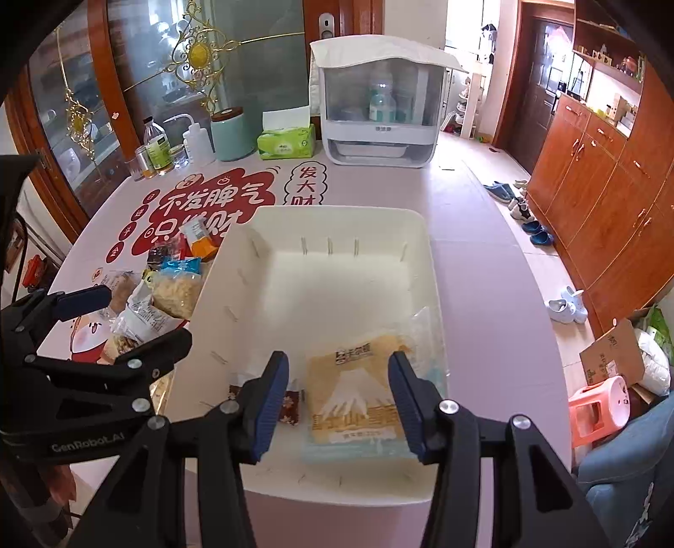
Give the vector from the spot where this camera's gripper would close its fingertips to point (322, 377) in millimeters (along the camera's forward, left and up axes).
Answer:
(107, 15, -47)

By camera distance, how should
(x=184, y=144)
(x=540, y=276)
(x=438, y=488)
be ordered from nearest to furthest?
1. (x=438, y=488)
2. (x=184, y=144)
3. (x=540, y=276)

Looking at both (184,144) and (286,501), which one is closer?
(286,501)

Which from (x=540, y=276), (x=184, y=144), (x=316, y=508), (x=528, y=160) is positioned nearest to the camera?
(x=316, y=508)

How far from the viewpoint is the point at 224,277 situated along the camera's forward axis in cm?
28.3

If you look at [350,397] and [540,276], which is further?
[540,276]

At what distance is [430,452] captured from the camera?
63 millimetres

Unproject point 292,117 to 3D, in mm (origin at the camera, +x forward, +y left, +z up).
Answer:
(522, 112, 424)

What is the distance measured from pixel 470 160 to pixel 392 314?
2.453 meters

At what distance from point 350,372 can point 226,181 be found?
52.0 cm

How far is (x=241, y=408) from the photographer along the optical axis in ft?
0.253

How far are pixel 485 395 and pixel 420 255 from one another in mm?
191

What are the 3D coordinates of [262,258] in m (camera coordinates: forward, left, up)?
(0.370, 0.112, 0.047)

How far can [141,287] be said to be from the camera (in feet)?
0.955

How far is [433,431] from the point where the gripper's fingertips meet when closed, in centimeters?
6.7

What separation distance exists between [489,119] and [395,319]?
10.833 ft

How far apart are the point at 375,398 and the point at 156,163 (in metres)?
0.831

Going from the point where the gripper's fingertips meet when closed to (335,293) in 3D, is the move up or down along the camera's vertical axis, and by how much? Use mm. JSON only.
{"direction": "up", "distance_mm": 33}

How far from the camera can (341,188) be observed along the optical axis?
48.1 cm

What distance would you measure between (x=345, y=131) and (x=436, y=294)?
15.45 inches

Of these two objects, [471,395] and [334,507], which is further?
[471,395]

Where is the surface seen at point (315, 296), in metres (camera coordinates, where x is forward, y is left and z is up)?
(0.336, 0.029, -0.009)

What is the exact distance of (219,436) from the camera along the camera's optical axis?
2.43 inches

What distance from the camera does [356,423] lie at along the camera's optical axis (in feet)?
0.635

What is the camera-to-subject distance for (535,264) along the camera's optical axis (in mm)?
1284

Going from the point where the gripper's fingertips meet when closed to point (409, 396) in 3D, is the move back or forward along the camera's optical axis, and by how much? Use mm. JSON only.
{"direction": "back", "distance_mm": 42}

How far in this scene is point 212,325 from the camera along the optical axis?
0.854 feet
